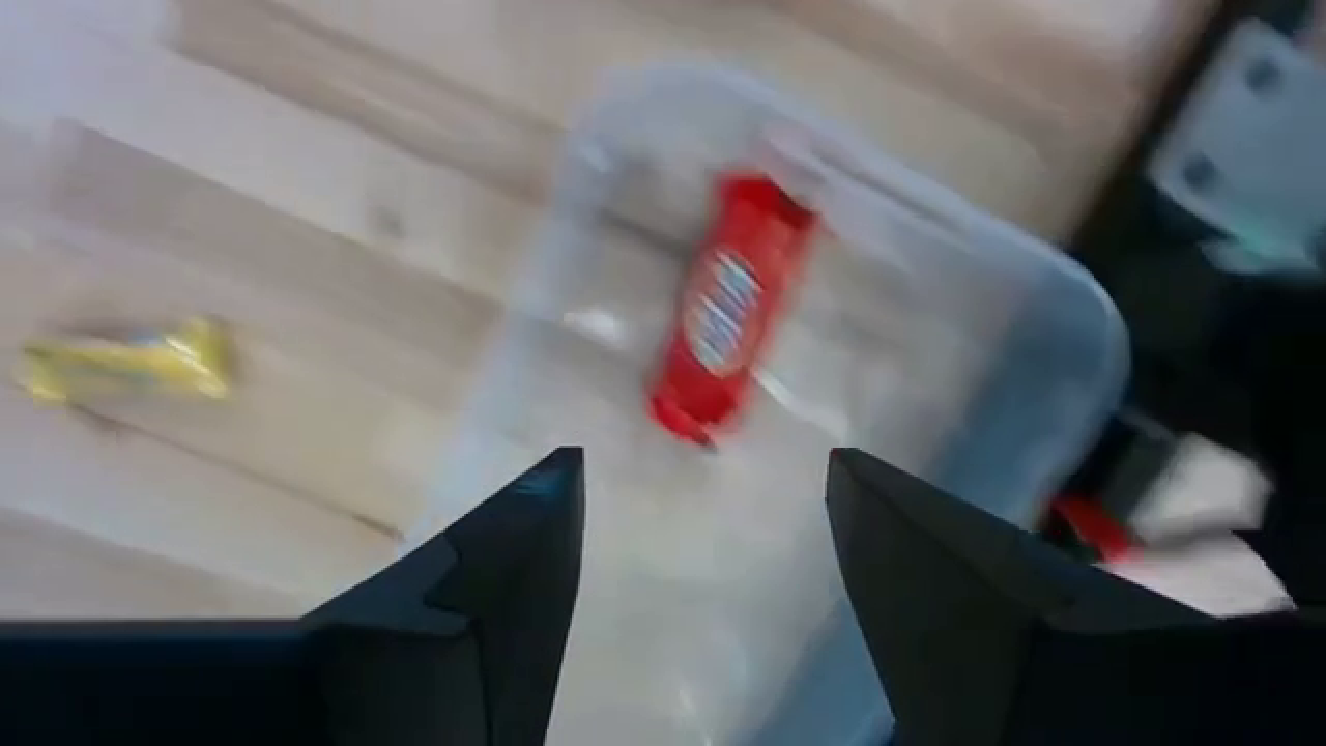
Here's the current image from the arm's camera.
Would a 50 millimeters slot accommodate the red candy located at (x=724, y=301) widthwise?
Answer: Yep
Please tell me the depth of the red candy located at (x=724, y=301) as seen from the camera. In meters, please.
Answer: Somewhere near 0.206 meters.
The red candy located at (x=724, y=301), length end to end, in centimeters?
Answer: Maybe 8.6 centimeters.
